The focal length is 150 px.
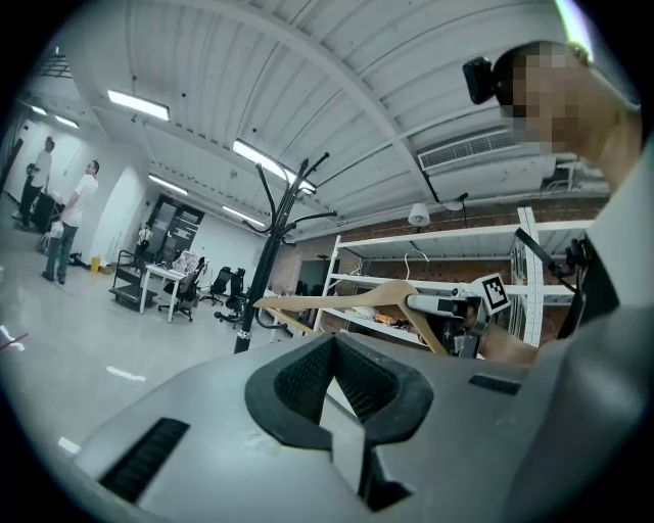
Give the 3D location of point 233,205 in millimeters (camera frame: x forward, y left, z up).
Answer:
(3726, 2628, 1487)

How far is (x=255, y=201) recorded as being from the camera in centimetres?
362.5

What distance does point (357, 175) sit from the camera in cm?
208.9

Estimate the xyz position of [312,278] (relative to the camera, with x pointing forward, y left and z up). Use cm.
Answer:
(273.1, 30.2, -33.5)

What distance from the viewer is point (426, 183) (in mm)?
1569

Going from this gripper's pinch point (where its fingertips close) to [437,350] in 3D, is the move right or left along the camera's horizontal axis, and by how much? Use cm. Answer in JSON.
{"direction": "right", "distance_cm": 18.3}

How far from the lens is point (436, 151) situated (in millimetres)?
1132

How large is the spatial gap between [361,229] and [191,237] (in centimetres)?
547.5

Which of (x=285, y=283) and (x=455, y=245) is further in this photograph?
(x=285, y=283)

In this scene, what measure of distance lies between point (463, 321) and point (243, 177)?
3.61m

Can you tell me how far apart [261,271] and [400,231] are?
2.20 metres

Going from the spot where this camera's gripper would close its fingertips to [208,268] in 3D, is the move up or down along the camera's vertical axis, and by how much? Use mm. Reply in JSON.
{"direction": "down", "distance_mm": 103}

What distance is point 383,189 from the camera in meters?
2.21

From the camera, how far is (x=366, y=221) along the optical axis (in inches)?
108.13

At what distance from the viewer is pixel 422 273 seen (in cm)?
170.8

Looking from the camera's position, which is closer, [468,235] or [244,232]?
[468,235]

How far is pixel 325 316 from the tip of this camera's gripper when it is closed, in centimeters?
276.4

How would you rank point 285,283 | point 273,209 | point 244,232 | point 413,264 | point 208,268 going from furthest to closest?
1. point 244,232
2. point 285,283
3. point 208,268
4. point 413,264
5. point 273,209

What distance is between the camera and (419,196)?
2084 mm

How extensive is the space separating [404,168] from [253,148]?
1.87 m

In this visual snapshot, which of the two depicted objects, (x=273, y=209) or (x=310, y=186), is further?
(x=310, y=186)

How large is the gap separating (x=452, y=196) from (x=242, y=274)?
3982 mm

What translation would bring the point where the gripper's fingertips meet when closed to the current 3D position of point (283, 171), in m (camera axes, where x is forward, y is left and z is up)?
(0.507, 0.210, 0.449)

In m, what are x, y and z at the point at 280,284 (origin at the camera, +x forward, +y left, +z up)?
(4.582, 1.490, -0.763)

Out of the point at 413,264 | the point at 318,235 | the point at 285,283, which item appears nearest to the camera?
the point at 413,264

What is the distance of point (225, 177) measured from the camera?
108.42 inches

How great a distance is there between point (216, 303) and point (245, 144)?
13.285ft
